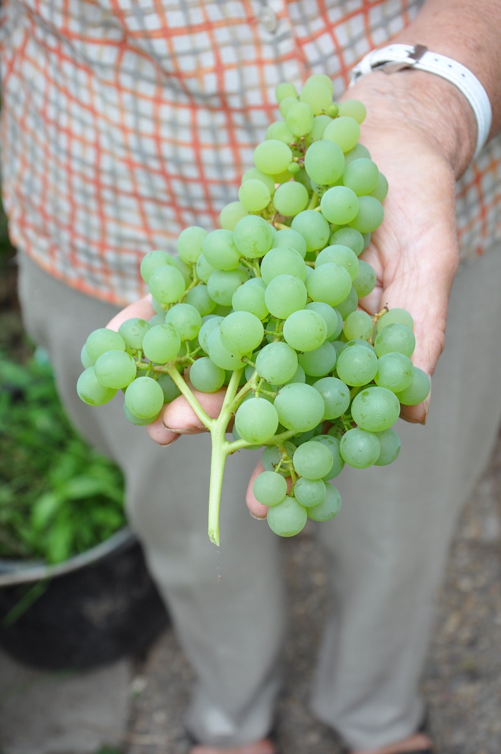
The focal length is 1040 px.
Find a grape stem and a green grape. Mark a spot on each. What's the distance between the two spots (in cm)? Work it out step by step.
Grape stem: pixel (217, 437), depth ≈ 37.1 cm
Green grape: pixel (375, 409), depth ≈ 37.1 cm
Offset across the image ≈ 5.8 cm
Depth offset = 37.1 − 37.1 = 0.0 cm
Straight-line distance = √(offset across the image² + depth offset²) = √(5.8² + 0.0²) = 5.8 cm
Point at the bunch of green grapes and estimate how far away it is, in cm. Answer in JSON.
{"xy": [277, 320], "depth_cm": 38.2}
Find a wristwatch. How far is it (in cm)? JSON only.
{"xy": [436, 67], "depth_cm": 45.5}
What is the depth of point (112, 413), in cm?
56.1
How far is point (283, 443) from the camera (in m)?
0.386
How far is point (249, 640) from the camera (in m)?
0.657
